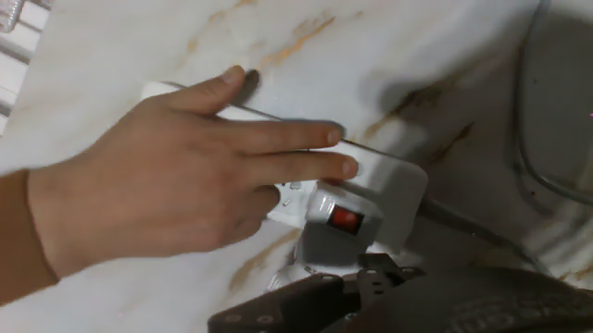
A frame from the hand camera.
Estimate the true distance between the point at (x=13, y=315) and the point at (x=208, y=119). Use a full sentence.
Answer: Measured in 3D, the distance from the point at (x=13, y=315) to the point at (x=208, y=119) is 266 millimeters.
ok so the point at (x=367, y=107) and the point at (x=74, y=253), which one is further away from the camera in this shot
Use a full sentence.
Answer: When the point at (x=367, y=107) and the point at (x=74, y=253) are compared by camera distance, the farther is the point at (x=367, y=107).
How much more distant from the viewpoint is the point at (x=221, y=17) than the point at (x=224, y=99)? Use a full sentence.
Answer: With the point at (x=224, y=99) set to zero depth, the point at (x=221, y=17) sits at 57 millimeters.
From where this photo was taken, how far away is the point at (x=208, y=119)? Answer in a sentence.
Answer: The distance from the camera to the point at (x=208, y=119) comes out to 239 millimeters.
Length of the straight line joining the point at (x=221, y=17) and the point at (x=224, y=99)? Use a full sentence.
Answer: The 3D distance between the point at (x=221, y=17) and the point at (x=224, y=99) comes to 92 millimeters.
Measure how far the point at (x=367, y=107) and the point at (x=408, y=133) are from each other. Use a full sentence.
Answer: Between the point at (x=367, y=107) and the point at (x=408, y=133), the distance is 38 millimeters.
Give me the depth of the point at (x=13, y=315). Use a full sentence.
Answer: In camera coordinates, the point at (x=13, y=315) has a depth of 350 millimeters.
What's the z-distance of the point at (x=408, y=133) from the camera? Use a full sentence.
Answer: Measured from the camera, the point at (x=408, y=133) is 325 millimeters away.
